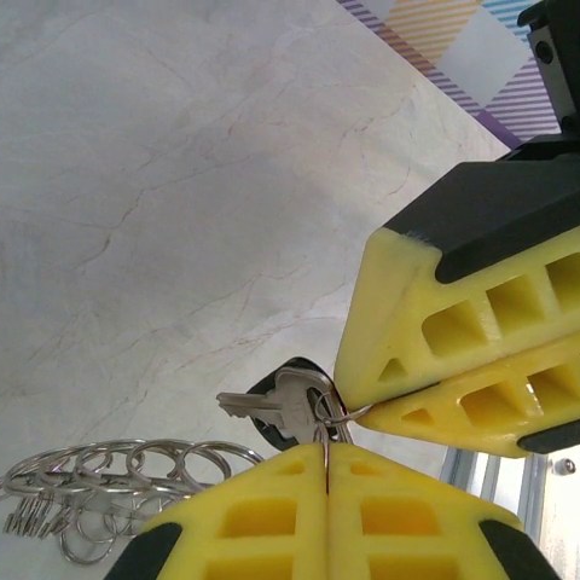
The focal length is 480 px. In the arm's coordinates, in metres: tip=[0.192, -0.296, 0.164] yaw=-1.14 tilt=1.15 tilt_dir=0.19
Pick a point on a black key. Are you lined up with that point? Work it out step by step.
Black key: at (271, 433)
Spot straight below the gripper: (162, 561)
Offset right in the picture ≈ 0.001 m
Offset up in the picture ≈ 0.019 m
Picture right, in the arm's axes = (cos(yaw), sin(yaw)) = (cos(-1.14), sin(-1.14)) = (0.418, -0.909)
Picture up, in the arm's axes = (-sin(yaw), cos(yaw)) = (0.909, 0.418)
Move = offset right × picture right + offset up × picture up = 0.001 × (0.418, -0.909) + 0.019 × (0.909, 0.418) = (0.018, 0.007) m
New position = tip + move = (0.192, -0.296) + (0.018, 0.007) = (0.210, -0.289) m
Distance to move = √(0.018² + 0.007²) = 0.019 m
Lined up (within 0.02 m)? 0.019 < 0.02, so yes
